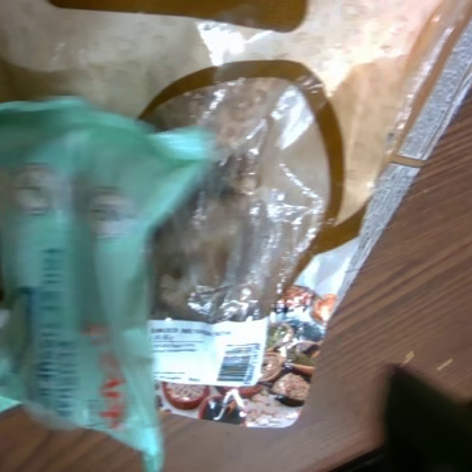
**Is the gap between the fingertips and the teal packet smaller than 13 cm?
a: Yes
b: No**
a

